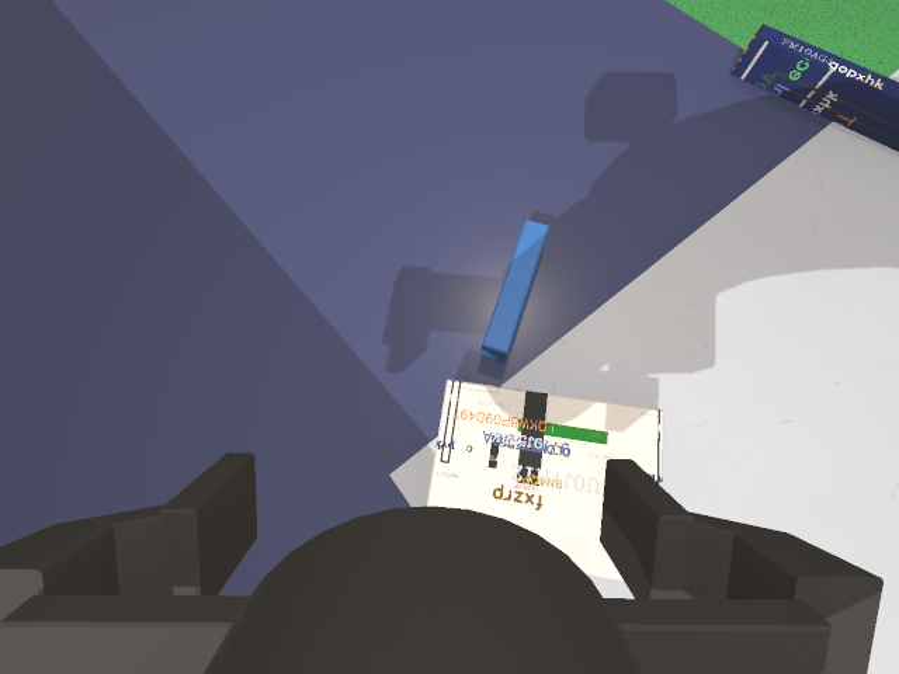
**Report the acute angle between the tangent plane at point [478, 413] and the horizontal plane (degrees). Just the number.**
0

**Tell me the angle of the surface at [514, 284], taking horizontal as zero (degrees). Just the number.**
0

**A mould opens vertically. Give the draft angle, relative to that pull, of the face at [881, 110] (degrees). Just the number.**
0

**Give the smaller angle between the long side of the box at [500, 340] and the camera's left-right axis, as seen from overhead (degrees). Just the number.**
70

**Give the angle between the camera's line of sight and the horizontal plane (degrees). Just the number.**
72

